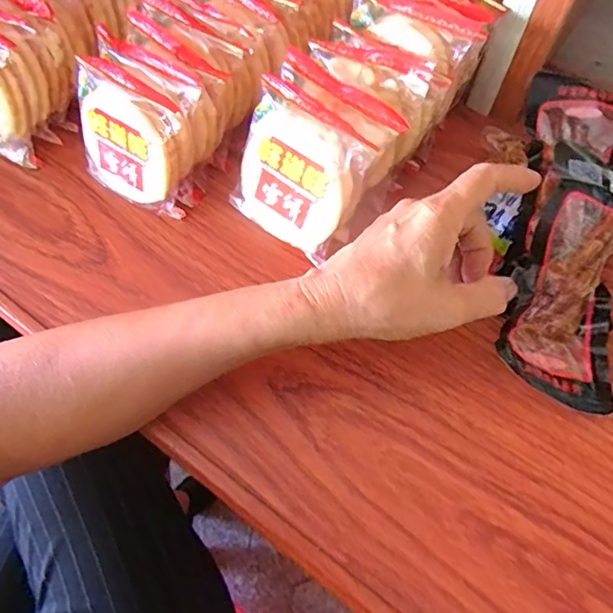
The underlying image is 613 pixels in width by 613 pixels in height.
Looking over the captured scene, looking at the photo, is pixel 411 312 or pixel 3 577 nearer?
pixel 411 312

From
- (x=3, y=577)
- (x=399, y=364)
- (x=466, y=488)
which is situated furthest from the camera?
(x=3, y=577)

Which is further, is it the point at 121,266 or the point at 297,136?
the point at 121,266

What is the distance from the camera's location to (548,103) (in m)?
0.381

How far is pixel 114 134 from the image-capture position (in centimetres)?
34.4

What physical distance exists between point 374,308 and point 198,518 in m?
0.930

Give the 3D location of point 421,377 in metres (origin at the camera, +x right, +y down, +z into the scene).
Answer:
(0.071, 0.043, 0.330)

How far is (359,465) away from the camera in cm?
30.7

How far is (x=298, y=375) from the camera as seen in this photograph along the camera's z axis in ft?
1.071

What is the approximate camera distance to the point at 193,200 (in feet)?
1.252

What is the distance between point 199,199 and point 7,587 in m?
0.411

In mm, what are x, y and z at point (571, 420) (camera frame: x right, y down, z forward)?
(155, 66, 319)

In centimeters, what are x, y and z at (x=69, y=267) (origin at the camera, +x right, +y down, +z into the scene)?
(-16.6, -2.7, 36.0)

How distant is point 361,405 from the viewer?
32.2 cm

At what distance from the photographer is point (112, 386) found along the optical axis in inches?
10.44

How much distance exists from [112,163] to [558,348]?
0.319 meters

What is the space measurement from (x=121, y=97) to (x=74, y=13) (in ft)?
0.336

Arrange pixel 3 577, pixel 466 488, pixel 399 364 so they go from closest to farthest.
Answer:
pixel 466 488, pixel 399 364, pixel 3 577

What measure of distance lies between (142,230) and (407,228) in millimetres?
195

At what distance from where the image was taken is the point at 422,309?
267 mm

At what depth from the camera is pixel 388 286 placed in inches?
10.41

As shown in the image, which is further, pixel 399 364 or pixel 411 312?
pixel 399 364

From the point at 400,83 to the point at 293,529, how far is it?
0.899ft
